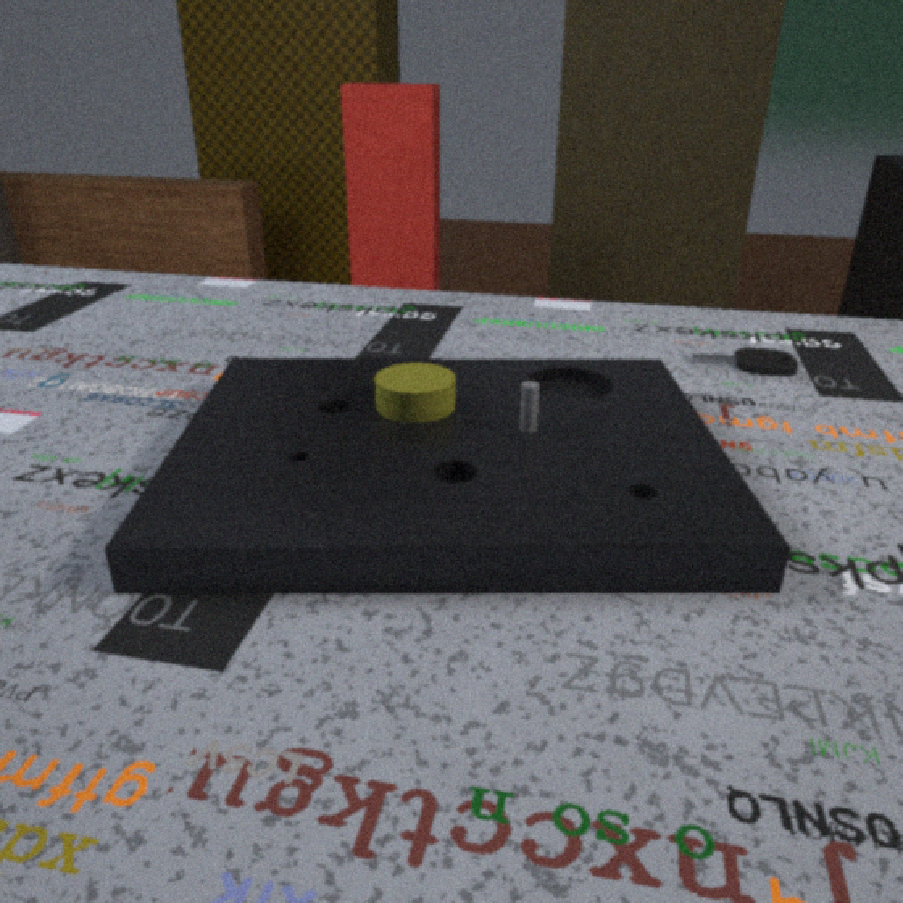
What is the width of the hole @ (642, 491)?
0.8 cm

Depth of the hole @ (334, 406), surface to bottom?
0.4 cm

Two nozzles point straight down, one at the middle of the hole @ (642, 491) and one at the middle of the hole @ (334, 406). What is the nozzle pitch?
11.0 cm

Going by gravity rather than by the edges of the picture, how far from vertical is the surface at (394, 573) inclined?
0 deg

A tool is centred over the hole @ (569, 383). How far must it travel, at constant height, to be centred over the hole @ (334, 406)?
8.7 cm

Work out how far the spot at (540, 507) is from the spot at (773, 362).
18.2 cm

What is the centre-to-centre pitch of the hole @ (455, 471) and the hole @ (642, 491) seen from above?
5.4 cm

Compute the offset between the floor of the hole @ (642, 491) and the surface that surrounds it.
0.3 cm

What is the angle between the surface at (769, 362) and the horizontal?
2 deg

